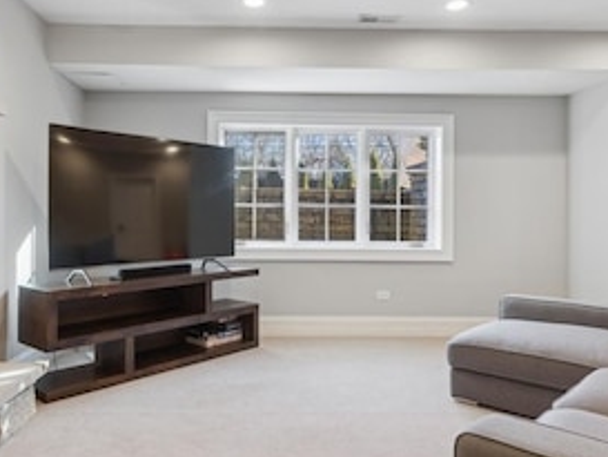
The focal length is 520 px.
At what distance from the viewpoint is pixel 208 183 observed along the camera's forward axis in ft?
12.8

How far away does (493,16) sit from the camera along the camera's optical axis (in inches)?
139

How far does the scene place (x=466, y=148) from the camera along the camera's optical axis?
4642mm

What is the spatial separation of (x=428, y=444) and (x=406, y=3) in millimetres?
2550

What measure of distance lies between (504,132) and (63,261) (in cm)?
373

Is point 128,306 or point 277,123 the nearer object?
point 128,306

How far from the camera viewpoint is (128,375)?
3200mm

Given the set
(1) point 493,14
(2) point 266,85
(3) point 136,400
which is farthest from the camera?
(2) point 266,85

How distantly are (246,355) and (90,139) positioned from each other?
1910mm

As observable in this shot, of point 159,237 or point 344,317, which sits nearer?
point 159,237

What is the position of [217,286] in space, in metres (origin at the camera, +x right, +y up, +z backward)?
(-0.81, -0.50, -4.59)

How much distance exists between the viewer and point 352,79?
13.0 feet

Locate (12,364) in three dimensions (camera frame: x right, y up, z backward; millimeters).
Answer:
(-1554, -710, -2628)

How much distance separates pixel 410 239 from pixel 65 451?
3313 millimetres

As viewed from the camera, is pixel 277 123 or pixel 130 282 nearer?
pixel 130 282

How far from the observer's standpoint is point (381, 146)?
15.5 feet

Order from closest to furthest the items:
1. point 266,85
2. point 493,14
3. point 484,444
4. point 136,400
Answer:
point 484,444 < point 136,400 < point 493,14 < point 266,85

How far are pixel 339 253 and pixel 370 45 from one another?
175 centimetres

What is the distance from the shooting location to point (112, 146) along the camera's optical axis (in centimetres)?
331

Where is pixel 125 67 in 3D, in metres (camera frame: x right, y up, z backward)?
(-1.31, 1.17, -3.59)

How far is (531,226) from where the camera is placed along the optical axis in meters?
4.71

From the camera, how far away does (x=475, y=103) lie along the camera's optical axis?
4.64m

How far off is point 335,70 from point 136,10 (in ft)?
4.69
